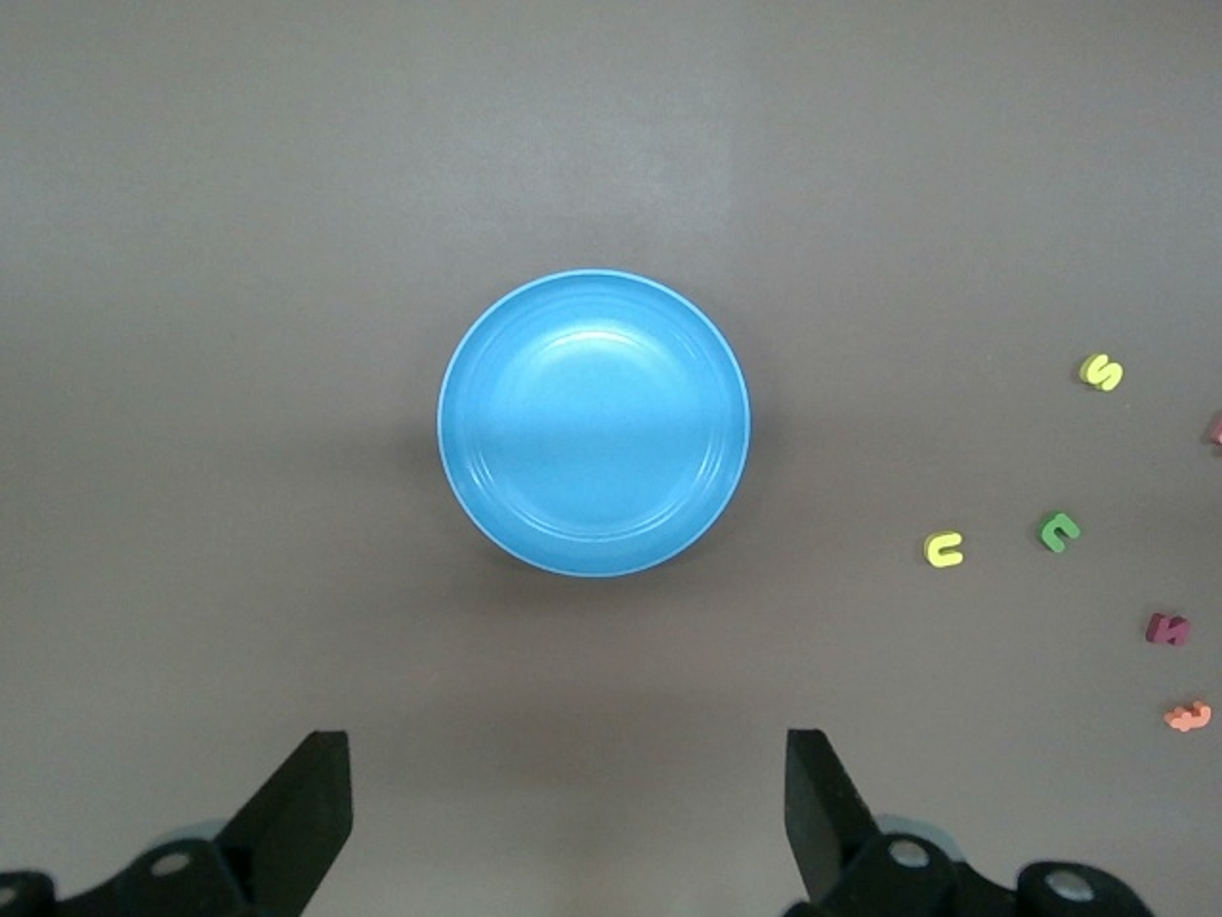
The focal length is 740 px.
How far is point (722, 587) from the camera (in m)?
0.519
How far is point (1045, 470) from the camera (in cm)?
51.3
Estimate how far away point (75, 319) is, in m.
0.457
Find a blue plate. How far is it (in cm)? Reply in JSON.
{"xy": [596, 415], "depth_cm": 48.1}
